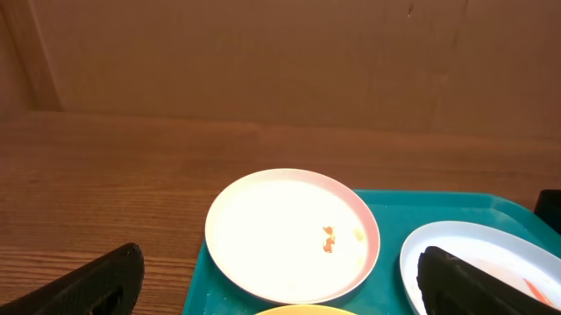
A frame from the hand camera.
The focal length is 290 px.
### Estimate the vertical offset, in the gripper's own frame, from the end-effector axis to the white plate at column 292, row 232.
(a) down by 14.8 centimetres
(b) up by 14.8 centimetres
a

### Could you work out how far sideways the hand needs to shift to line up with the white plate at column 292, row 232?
Right by 1.2 centimetres.

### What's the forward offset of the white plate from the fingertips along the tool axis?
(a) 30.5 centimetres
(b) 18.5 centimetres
b

